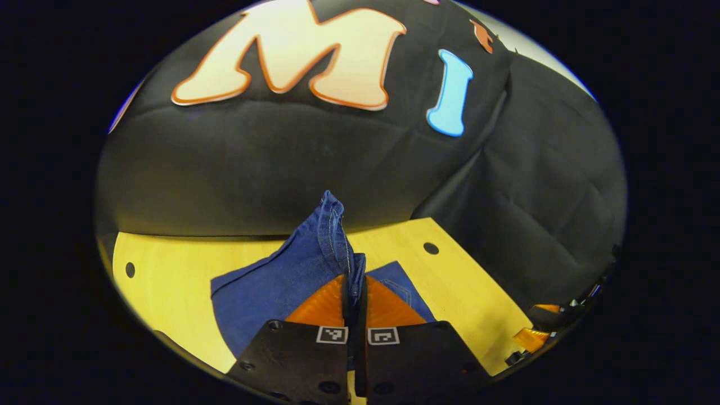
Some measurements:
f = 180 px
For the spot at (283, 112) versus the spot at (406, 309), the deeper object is the spot at (283, 112).
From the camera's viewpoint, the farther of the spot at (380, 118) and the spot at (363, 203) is the spot at (363, 203).
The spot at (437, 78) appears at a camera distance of 26.7 cm.
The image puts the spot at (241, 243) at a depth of 33.6 cm.
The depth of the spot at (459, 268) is 43.5 cm.
